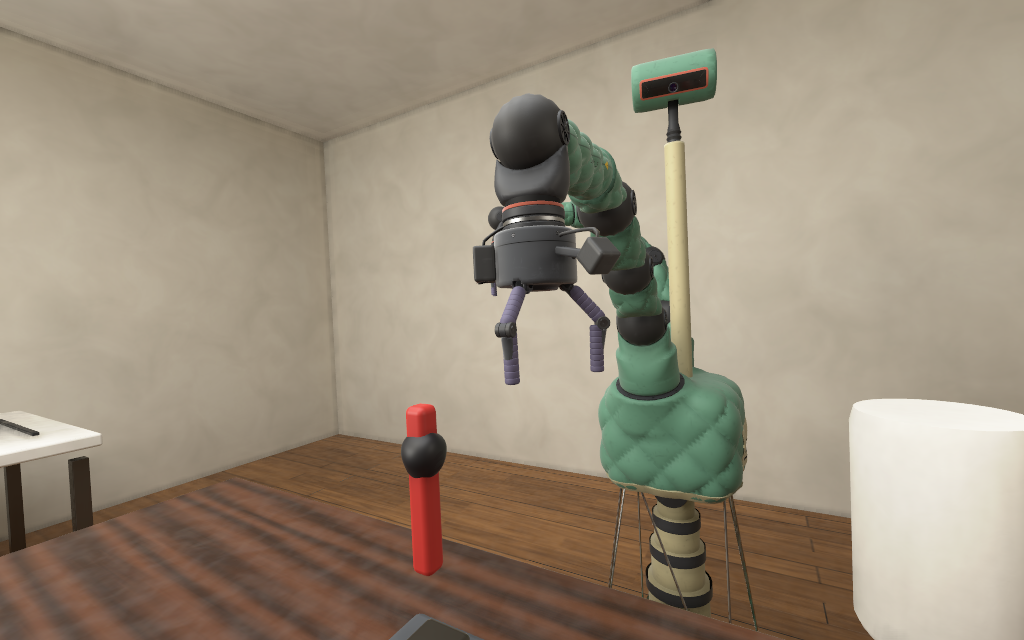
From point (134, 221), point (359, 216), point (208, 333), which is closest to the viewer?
point (134, 221)

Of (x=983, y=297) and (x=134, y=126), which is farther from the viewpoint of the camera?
(x=134, y=126)

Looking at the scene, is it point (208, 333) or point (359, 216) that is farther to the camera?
point (359, 216)

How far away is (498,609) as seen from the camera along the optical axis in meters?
0.612

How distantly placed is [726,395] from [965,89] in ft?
7.583

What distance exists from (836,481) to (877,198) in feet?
4.994

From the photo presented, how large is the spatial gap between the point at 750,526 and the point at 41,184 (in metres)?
4.617

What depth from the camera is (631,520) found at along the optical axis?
2399mm

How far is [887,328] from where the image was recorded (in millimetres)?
2212

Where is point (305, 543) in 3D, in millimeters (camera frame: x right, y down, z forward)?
(-393, 425, 815)

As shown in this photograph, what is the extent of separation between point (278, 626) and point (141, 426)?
3.372 meters

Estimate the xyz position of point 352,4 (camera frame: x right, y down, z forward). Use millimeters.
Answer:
(-917, -1813, 2461)

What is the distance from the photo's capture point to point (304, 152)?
13.738 ft

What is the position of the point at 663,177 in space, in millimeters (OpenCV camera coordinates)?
(967, -909, 2732)

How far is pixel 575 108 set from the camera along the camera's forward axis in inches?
118.39

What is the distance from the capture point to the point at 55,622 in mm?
625

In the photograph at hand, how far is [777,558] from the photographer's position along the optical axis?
1990 mm

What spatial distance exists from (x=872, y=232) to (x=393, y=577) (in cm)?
271.5

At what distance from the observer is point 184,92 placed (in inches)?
130.63

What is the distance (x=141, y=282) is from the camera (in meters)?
3.059

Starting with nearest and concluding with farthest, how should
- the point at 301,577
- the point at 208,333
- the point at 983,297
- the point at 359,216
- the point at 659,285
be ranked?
the point at 301,577
the point at 659,285
the point at 983,297
the point at 208,333
the point at 359,216

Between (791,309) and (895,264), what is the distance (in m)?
0.498

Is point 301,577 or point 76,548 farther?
point 76,548
